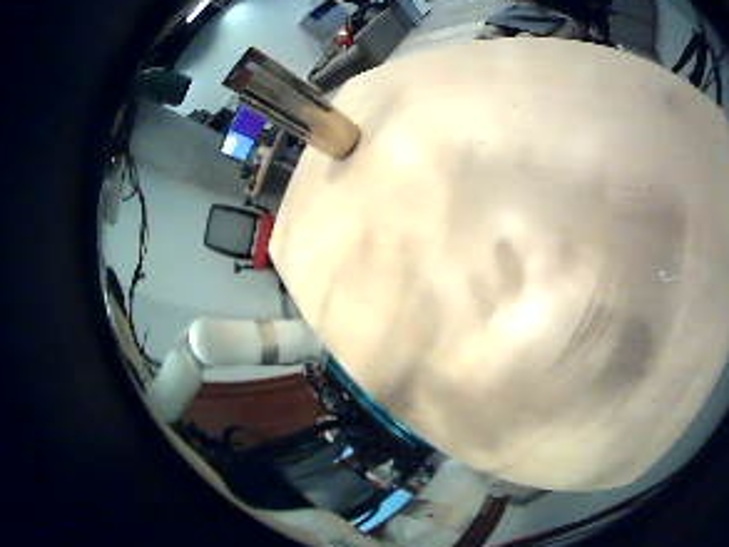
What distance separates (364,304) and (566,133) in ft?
1.294

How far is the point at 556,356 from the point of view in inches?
4.82

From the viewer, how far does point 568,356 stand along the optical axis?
0.368 feet

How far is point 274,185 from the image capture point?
208.4 cm

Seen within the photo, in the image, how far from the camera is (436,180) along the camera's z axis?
23.1cm

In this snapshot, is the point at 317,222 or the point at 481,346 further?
the point at 317,222

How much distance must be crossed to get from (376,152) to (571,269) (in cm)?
38.2

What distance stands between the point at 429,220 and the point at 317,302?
310 millimetres

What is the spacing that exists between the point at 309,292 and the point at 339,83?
3532mm

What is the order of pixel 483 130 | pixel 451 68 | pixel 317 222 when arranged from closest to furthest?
pixel 483 130, pixel 451 68, pixel 317 222

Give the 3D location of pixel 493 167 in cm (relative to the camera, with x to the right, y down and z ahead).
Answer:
(15.6, -13.0, 16.7)

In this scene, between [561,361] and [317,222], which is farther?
[317,222]

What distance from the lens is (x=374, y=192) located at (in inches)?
12.78

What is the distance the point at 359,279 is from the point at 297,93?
375mm

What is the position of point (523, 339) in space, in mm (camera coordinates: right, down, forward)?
(158, 82, 150)

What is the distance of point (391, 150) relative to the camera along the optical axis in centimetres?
30.1

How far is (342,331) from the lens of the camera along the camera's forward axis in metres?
0.370

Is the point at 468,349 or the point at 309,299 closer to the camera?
the point at 468,349

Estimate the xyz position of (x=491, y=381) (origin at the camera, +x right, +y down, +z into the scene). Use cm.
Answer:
(13.2, 13.7, 17.5)

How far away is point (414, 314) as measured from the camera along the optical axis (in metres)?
0.253

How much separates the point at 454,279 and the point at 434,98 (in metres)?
0.341

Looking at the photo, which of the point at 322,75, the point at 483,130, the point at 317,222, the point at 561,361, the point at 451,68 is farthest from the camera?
the point at 322,75

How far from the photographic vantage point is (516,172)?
0.147m
